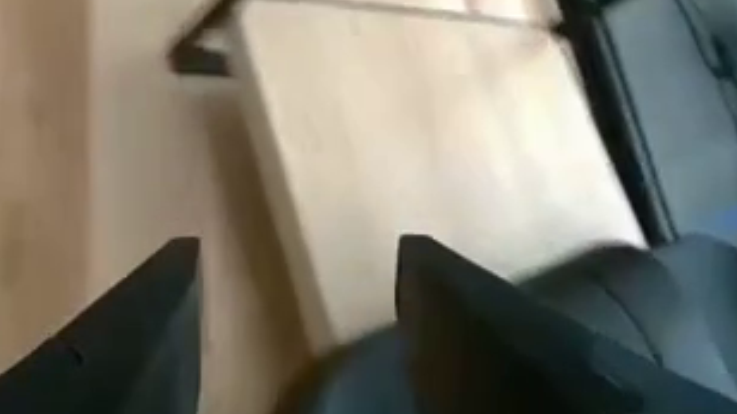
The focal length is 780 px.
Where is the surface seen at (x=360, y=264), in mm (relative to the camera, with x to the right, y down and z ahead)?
(-4, 18, 259)

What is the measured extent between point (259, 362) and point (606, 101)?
0.287 meters

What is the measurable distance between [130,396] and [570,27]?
17.89 inches

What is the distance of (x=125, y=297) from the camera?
0.268 ft

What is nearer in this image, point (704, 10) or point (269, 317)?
point (269, 317)

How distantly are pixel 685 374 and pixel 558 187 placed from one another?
0.382 ft

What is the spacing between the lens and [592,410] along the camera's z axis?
66 millimetres

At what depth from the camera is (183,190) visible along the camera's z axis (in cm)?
27.5

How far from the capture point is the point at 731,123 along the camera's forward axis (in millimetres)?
3135

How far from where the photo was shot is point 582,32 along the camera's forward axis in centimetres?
48.6

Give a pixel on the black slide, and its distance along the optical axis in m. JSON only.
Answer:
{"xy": [640, 302], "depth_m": 0.252}

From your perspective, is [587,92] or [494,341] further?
[587,92]

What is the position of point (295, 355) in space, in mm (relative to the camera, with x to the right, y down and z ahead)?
(-27, 53, 284)

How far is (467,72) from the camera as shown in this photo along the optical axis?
0.340 m

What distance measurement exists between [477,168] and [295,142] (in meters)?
0.091

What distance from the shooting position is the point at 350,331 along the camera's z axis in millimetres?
246

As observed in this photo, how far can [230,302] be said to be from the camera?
0.894ft

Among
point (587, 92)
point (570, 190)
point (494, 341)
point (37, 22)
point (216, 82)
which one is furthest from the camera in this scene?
point (587, 92)
